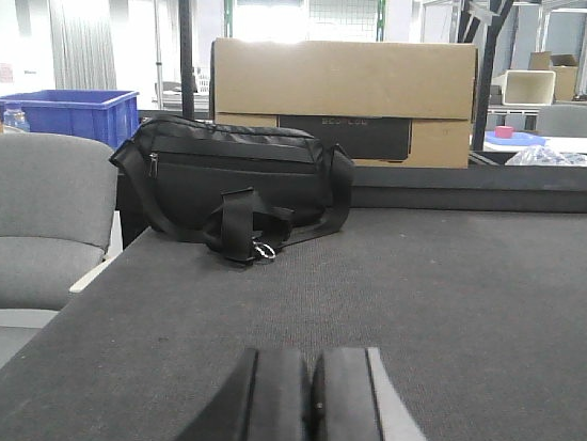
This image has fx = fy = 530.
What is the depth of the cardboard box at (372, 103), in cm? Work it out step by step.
Real size ≈ 45.3 cm
Edges: (211, 100), (472, 106)
Size in the image = √((472 − 211)² + (106 − 100)²) = 261 px
Distance = focal length × real size ÷ size in the image = 530 × 45.3 ÷ 261 = 92.0 cm
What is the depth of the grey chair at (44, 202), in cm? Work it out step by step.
Real size ≈ 38.5 cm
Edges: (44, 135), (44, 309)
Size in the image = 309 − 135 = 174 px
Distance = focal length × real size ÷ size in the image = 530 × 38.5 ÷ 174 = 117.3 cm
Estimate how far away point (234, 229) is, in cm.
64.7
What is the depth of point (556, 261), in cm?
69.5
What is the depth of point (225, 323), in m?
0.508
